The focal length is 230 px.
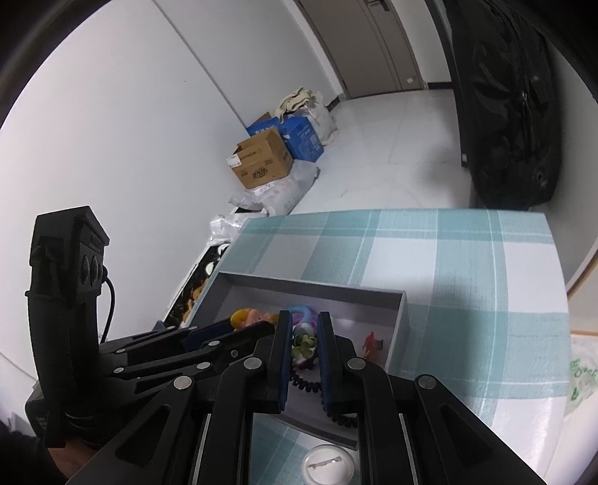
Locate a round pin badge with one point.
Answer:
(327,465)

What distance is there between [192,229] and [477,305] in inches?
44.91

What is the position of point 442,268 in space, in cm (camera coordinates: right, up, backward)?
(12.8, -0.9, -18.7)

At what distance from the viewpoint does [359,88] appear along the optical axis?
1847 mm

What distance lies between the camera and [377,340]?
0.158 m

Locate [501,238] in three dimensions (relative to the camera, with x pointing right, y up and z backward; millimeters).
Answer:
(197, 20, -167)

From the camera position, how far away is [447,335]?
15.0 cm

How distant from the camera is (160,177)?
84.8cm

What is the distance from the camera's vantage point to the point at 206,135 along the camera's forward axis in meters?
0.989

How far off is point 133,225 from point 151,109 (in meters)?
0.547

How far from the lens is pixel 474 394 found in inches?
4.36

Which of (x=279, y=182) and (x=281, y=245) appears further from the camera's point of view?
(x=279, y=182)

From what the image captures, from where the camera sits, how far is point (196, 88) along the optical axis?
86.4 cm

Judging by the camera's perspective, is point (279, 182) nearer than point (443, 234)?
No

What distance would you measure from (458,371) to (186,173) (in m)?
1.182

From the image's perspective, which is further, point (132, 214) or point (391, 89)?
point (391, 89)

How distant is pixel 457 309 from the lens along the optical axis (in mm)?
158
